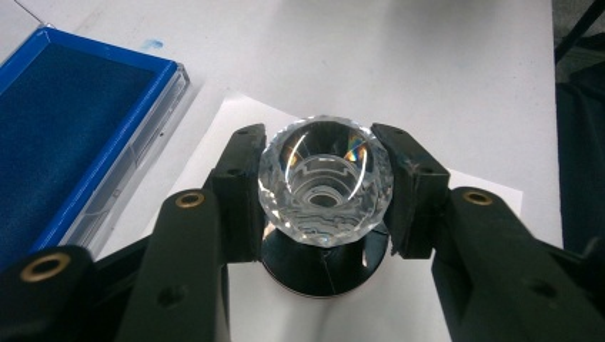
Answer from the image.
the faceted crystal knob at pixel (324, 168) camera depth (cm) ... 9
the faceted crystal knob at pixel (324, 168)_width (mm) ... 37
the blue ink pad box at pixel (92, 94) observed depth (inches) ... 6
